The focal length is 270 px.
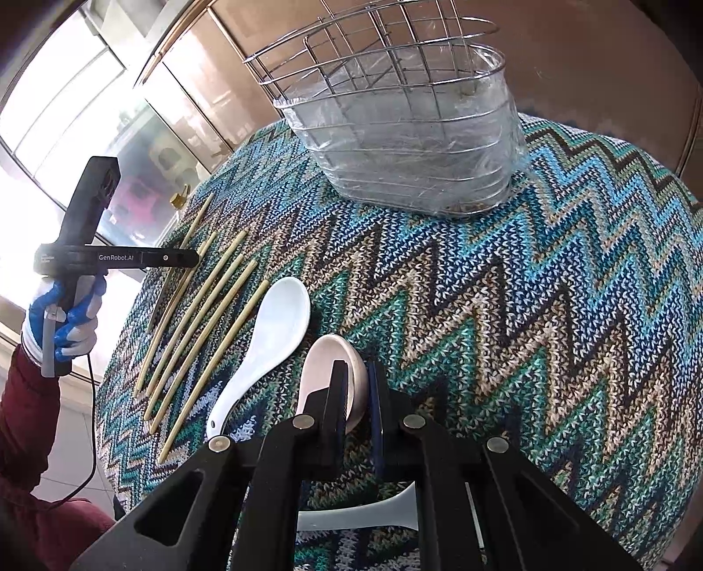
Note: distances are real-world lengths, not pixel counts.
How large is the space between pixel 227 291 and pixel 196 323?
4.1 cm

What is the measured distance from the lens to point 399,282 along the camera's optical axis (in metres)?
0.155

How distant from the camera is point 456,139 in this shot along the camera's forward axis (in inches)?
4.13

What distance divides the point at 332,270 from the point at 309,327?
0.040m

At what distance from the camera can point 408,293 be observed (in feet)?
0.493

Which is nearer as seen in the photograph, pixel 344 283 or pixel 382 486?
pixel 382 486

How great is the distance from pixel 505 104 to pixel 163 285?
0.347 meters

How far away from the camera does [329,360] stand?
127 mm

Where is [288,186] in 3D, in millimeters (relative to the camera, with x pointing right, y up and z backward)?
(-68, 110, -243)

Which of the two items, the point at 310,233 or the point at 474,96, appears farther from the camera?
the point at 310,233

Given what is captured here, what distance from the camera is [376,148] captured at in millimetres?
132

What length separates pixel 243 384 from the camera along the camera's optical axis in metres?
0.155

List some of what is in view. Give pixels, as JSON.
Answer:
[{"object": "clear plastic liner", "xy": [407, 146]}]

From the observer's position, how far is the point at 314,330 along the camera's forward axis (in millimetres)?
163

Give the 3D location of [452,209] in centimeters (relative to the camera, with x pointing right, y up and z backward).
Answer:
(5.7, 5.4, -15.0)

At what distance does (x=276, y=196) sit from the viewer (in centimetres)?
24.2

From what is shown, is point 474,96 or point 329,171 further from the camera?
point 329,171

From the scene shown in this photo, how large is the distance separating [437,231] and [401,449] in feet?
0.429
